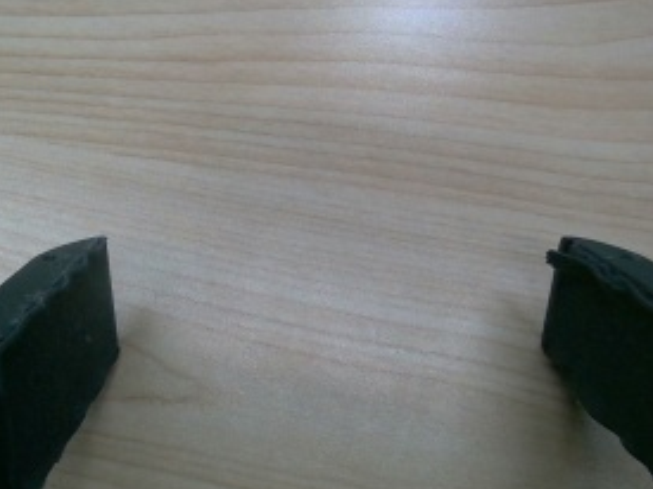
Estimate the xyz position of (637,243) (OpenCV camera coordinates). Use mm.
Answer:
(66, 0, 116)

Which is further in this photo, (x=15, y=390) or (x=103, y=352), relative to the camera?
(x=103, y=352)

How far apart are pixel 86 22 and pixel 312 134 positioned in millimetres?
73

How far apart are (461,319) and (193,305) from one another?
0.054m

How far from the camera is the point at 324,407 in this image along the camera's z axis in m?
0.096

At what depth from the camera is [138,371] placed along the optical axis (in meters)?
0.096

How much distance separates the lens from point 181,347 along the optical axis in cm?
9.8

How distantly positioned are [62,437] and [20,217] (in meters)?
0.060

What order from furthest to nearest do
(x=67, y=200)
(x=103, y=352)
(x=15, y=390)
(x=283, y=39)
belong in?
(x=283, y=39), (x=67, y=200), (x=103, y=352), (x=15, y=390)

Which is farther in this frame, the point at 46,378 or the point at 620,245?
the point at 620,245

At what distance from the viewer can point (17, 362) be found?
5.8 centimetres

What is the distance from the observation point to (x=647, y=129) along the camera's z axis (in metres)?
0.130

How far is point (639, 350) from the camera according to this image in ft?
0.233

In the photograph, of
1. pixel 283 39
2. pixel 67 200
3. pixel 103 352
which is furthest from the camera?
pixel 283 39

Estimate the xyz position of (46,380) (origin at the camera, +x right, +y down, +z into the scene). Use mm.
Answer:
(-37, 18, 65)

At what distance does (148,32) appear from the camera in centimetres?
13.6

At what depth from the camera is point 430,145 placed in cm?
12.4

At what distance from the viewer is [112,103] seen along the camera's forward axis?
0.124 metres

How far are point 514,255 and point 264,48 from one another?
81 mm

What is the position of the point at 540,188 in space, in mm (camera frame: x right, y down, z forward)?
(48, -13, 121)

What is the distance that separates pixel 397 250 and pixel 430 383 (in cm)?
2.8

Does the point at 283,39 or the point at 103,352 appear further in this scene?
the point at 283,39

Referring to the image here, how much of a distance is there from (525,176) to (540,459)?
0.060 m
